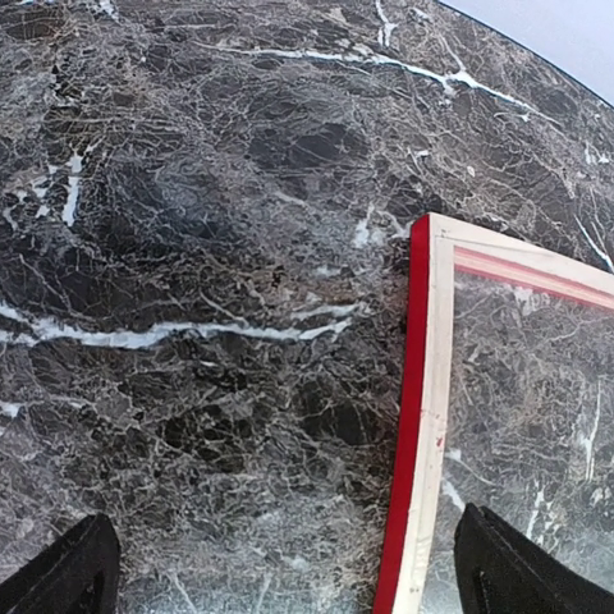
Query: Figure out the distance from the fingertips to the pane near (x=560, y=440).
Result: I'd put it at 23 cm.
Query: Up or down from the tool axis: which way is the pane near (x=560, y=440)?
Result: Go down.
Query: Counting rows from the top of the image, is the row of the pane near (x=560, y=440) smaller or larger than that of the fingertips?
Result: The row number is smaller for the pane near (x=560, y=440).
